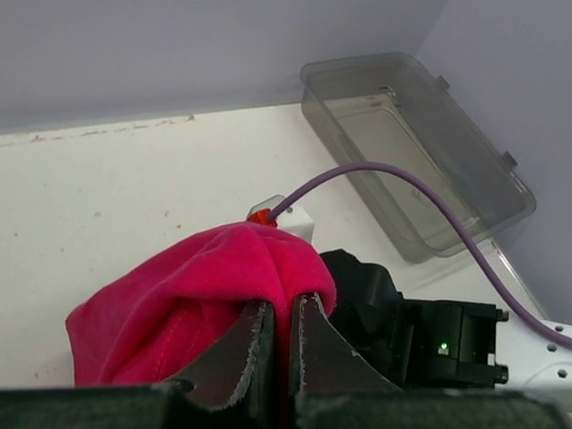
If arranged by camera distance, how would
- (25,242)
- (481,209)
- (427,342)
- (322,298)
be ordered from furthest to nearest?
1. (481,209)
2. (25,242)
3. (427,342)
4. (322,298)

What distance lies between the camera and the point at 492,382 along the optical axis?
0.299 m

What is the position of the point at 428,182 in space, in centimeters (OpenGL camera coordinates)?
(27.9, 6.3, -87.8)

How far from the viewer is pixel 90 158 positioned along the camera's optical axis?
2.251 feet

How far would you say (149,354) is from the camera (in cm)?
14.9

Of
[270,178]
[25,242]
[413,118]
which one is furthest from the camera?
[413,118]

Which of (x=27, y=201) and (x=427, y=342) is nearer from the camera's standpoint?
(x=427, y=342)

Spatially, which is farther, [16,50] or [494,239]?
[494,239]

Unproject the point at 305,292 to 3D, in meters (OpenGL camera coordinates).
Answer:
(0.006, -0.022, -0.129)

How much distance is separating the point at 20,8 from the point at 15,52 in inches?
2.50

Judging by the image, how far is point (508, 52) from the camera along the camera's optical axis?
792mm

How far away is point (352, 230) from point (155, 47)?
41.2 cm

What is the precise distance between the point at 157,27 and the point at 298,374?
0.669 meters

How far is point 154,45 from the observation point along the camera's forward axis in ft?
2.214

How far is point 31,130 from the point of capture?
683mm

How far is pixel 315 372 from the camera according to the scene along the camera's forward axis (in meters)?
0.078

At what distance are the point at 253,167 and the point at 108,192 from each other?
0.229 m

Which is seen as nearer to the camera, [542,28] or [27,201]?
[27,201]

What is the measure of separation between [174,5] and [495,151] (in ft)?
2.025

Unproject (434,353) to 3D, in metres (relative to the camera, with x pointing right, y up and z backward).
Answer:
(0.108, -0.101, -0.326)

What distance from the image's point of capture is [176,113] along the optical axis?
2.569 feet

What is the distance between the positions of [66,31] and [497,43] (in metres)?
0.705

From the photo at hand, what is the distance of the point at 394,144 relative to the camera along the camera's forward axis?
2.990 ft
